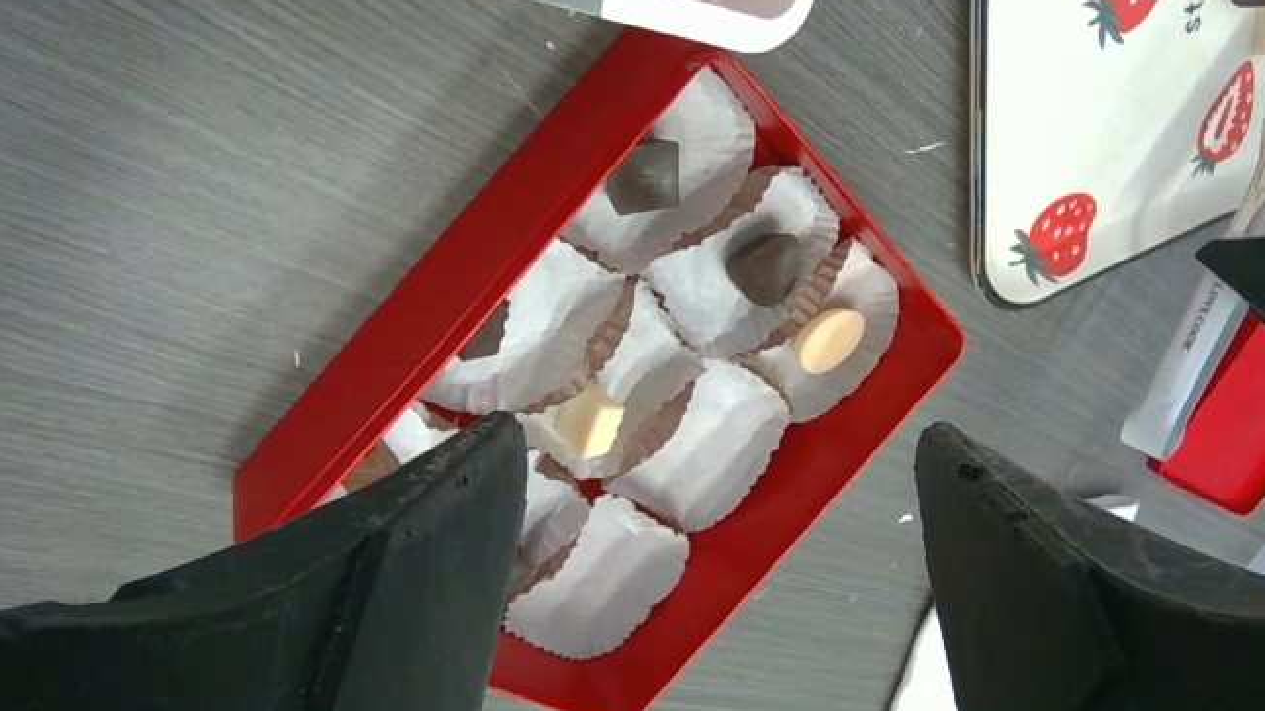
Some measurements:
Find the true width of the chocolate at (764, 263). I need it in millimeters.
The chocolate at (764, 263) has a width of 32 millimeters.

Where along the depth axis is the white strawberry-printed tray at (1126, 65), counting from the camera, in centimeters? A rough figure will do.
From the viewpoint of this photo, the white strawberry-printed tray at (1126, 65) is 45 centimeters away.

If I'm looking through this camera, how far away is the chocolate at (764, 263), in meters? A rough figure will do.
From where the picture was taken, the chocolate at (764, 263) is about 0.37 meters away.

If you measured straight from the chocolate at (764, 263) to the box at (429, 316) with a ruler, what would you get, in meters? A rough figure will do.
distance from the chocolate at (764, 263) to the box at (429, 316) is roughly 0.14 meters

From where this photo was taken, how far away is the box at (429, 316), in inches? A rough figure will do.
Measured from the camera, the box at (429, 316) is 11 inches away.

